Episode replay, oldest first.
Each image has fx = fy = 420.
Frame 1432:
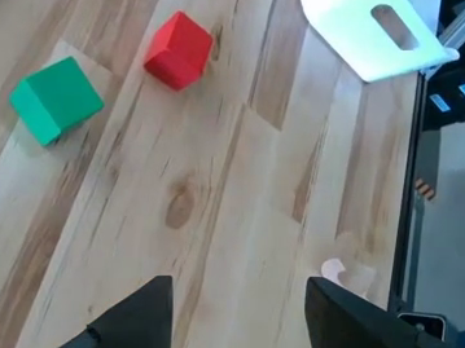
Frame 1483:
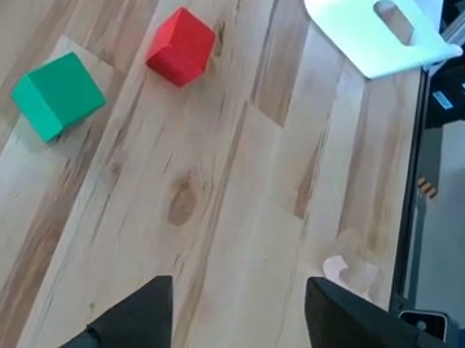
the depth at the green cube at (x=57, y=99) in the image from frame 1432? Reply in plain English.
The camera is separated from the green cube at (x=57, y=99) in the image from frame 1432 by 0.21 m.

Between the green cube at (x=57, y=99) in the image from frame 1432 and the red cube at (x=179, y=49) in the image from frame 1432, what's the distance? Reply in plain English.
The distance of the green cube at (x=57, y=99) in the image from frame 1432 from the red cube at (x=179, y=49) in the image from frame 1432 is about 0.09 m.

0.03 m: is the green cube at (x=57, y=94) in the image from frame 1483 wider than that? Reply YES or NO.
YES

